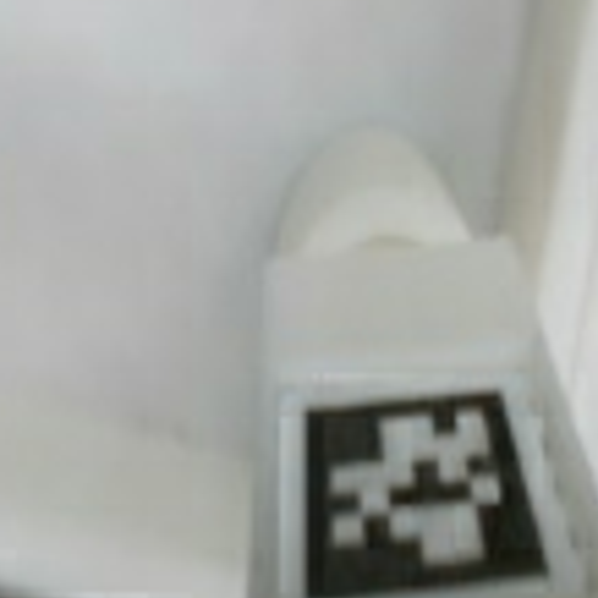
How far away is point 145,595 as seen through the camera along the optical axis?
12.3 cm

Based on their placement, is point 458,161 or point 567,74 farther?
point 458,161

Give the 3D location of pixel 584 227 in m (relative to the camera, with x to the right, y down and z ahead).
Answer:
(0.038, -0.005, 0.114)

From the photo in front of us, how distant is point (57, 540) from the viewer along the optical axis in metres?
0.12

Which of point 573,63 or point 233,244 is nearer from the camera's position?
point 573,63

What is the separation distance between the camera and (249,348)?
0.14m

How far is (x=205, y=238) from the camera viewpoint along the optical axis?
142mm

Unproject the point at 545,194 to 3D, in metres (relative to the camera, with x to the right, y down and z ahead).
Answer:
(0.034, -0.008, 0.117)

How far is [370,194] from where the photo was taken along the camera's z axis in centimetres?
12.1

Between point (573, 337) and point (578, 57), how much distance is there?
0.070 ft

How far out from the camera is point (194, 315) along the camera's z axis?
14.4 cm

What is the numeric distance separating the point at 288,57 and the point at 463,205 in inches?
1.23

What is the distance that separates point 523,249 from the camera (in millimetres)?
124

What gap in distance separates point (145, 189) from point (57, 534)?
3.5 cm

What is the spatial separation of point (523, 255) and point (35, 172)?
2.97 inches

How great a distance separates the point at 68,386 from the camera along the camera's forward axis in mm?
146

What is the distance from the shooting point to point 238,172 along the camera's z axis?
14.0 centimetres

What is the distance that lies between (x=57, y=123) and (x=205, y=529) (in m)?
0.04

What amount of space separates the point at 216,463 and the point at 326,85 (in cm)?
3.9

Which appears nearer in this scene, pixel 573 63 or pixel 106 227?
pixel 573 63

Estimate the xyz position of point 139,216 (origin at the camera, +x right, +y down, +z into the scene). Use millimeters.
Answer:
(-25, -7, 142)
